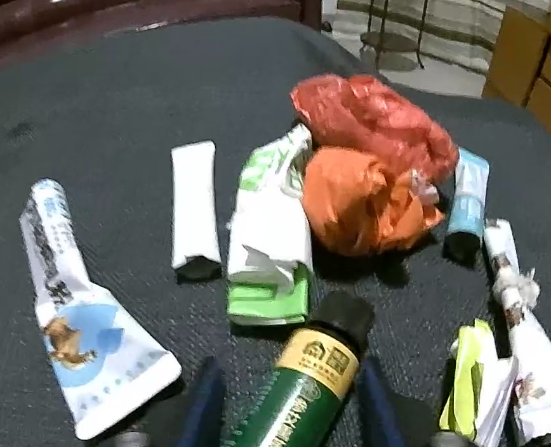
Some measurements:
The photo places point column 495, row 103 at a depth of 10.8in.
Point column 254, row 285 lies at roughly 5.2in from the camera.
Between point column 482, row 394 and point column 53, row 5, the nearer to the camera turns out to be point column 482, row 394.
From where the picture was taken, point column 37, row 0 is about 53.9in away.
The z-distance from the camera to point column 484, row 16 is 62.1in.
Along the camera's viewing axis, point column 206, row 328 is 5.3in out.
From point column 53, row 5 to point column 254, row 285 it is 76.3in.
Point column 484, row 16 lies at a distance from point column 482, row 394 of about 82.7in.
